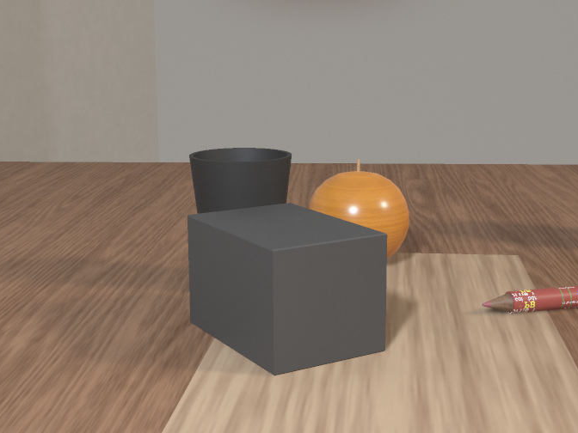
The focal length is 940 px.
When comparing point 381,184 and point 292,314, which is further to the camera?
point 381,184

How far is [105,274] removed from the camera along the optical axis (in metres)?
0.730

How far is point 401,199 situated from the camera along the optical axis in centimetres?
73.0

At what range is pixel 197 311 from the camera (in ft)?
1.966

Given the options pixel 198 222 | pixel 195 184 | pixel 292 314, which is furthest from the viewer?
pixel 195 184

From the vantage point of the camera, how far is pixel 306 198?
1.035 m

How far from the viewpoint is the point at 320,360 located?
0.533m

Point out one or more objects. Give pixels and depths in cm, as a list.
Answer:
- marker (552,298): 62.5 cm
- box (288,285): 51.3 cm

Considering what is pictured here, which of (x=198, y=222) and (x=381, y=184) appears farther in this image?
(x=381, y=184)

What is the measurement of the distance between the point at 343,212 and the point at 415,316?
12.0 centimetres

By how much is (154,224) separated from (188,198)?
13.8 centimetres

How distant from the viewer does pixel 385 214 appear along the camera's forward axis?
713 mm

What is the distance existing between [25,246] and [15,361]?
0.945ft

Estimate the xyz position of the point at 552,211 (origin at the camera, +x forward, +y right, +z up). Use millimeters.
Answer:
(955, 268, 5)

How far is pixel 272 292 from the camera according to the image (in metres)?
0.510

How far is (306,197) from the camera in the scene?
1.040 meters

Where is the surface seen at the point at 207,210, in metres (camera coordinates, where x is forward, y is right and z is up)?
(0.662, -0.057, 0.004)

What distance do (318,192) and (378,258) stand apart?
0.652ft
